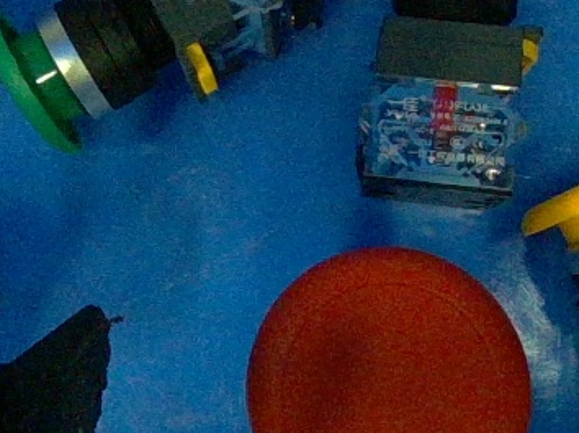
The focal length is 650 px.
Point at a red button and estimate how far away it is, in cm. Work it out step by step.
Location: (393, 399)
Edge pixels: (247, 394), (530, 394)
Size in pixels = 530 - 247 = 283 px
True size ≈ 3.8 cm
Depth = focal length × true size / size in pixels = 650 × 3.8 / 283 = 8.7 cm
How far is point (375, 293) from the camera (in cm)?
9.0
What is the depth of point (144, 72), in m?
0.159
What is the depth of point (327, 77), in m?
0.179
